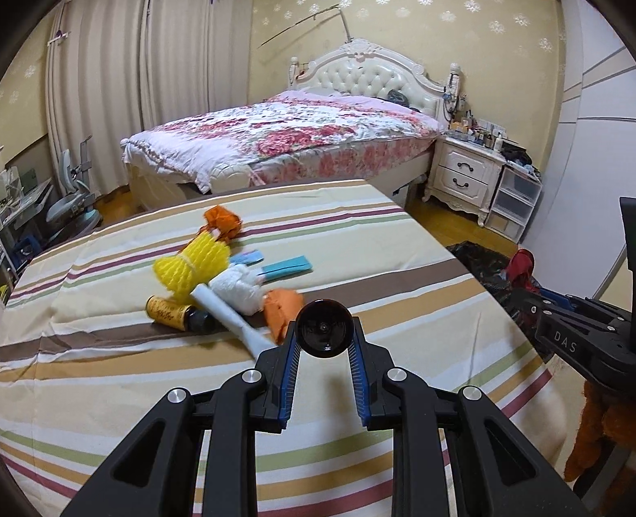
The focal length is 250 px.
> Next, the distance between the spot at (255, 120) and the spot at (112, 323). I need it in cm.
approximately 112 cm
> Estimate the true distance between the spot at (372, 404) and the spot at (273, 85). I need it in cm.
approximately 351 cm
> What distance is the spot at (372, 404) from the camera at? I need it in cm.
approximately 6 cm
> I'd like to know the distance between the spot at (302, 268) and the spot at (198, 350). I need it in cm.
approximately 13 cm
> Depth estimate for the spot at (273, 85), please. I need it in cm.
approximately 265 cm
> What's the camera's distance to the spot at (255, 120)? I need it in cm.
approximately 104 cm
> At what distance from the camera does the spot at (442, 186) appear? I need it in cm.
approximately 165 cm
